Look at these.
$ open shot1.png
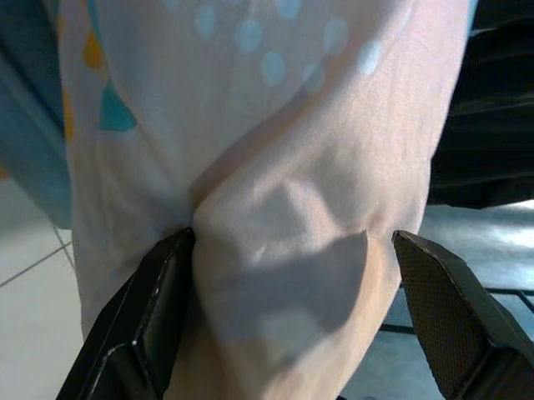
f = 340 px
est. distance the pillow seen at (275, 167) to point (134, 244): 0.047 meters.
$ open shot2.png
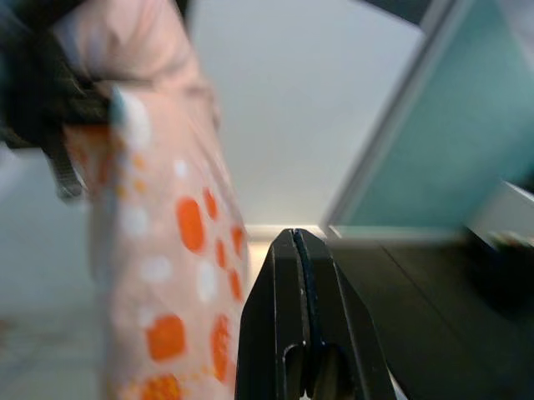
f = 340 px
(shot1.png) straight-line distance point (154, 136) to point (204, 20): 0.029 meters.
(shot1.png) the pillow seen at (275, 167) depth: 0.086 meters.
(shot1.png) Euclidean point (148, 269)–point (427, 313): 0.073 meters.
